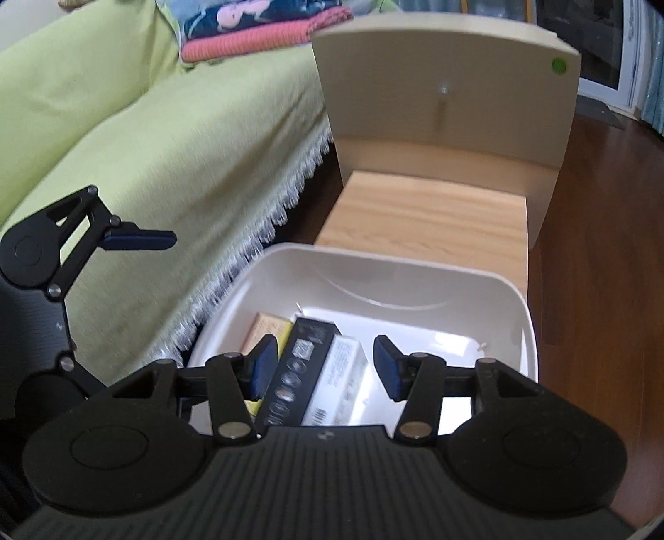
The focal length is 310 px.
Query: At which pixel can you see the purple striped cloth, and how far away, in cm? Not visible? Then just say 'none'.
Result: none
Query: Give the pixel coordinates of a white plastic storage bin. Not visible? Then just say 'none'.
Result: column 490, row 286
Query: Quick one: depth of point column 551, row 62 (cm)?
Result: The estimated depth of point column 551, row 62 from the camera is 26 cm.
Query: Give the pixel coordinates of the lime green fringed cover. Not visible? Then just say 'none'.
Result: column 174, row 137
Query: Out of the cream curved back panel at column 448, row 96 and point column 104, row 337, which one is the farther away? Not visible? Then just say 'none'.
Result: When the cream curved back panel at column 448, row 96 and point column 104, row 337 are compared by camera distance, the farther is the cream curved back panel at column 448, row 96.
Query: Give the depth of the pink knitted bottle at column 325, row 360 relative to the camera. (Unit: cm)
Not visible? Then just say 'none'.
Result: none
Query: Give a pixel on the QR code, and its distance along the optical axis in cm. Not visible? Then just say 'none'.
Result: column 302, row 349, 29 cm
